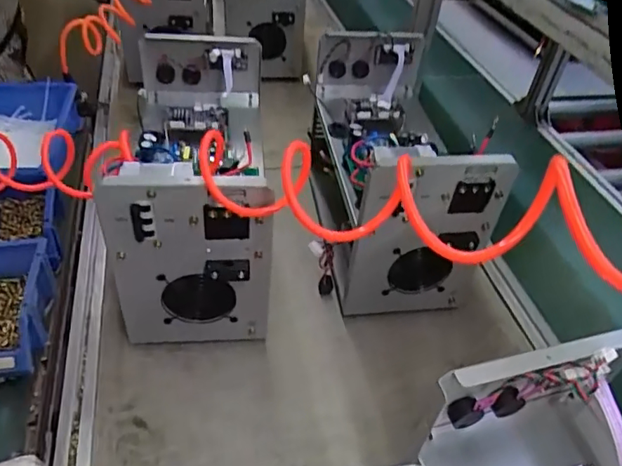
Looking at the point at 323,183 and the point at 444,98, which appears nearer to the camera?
the point at 323,183

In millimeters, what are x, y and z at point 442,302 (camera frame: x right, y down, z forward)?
(192, 101, 751)

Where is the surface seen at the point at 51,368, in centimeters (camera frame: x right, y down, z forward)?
(-32.8, 17.1, 65.2)

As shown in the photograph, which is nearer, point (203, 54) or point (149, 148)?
point (149, 148)

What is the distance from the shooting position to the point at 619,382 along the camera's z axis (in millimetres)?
885

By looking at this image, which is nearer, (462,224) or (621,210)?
(462,224)

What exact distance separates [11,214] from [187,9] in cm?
55.1

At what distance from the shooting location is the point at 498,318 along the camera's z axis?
0.758 metres

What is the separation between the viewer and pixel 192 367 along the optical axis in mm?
684

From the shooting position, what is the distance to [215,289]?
61.4 cm

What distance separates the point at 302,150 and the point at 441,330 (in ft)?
1.286

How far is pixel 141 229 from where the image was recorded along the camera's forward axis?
0.543 meters

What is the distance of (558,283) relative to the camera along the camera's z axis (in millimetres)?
836

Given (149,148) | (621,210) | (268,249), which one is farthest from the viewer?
(621,210)

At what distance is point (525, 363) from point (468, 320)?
36.2cm

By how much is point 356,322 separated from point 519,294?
0.279 m

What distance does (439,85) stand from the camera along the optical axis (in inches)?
48.66

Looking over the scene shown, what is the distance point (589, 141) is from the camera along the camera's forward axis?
1.248 m

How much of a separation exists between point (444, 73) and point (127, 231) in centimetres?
91.3

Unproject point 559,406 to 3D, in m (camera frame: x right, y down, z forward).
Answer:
(0.240, 0.168, 0.500)

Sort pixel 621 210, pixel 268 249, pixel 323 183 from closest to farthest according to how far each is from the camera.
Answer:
pixel 268 249, pixel 323 183, pixel 621 210

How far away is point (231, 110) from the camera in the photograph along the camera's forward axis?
33.00 inches

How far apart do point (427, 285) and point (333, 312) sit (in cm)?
14.3
